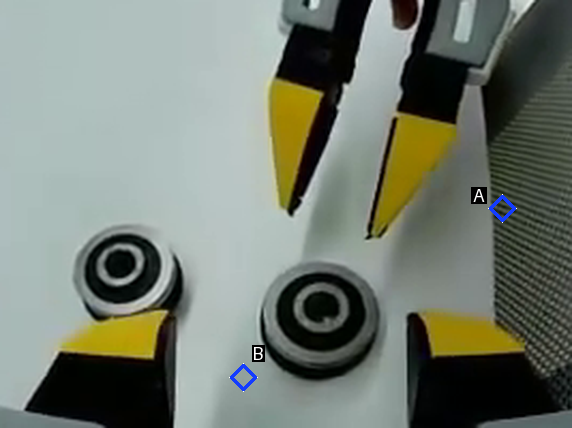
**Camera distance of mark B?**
about 16.3 cm

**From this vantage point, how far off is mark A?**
about 25.1 cm

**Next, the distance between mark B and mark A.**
about 18.0 cm

